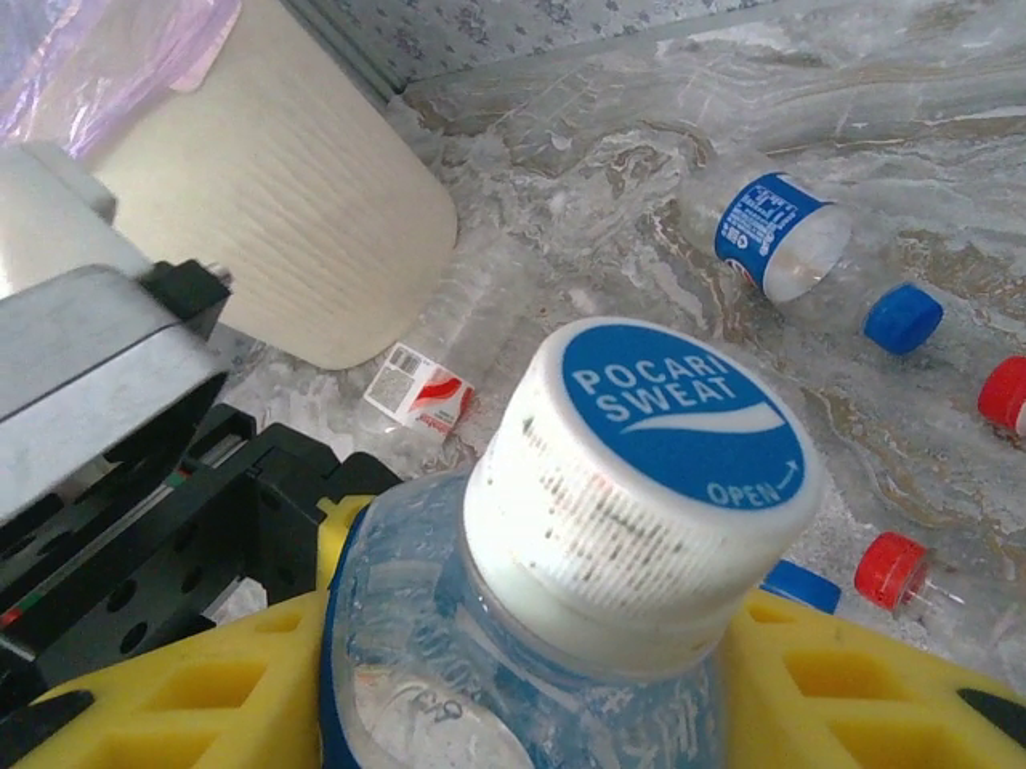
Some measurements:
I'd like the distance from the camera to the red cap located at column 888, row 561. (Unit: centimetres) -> ~24.5 centimeters
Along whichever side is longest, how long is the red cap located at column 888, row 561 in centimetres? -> ~2.9 centimeters
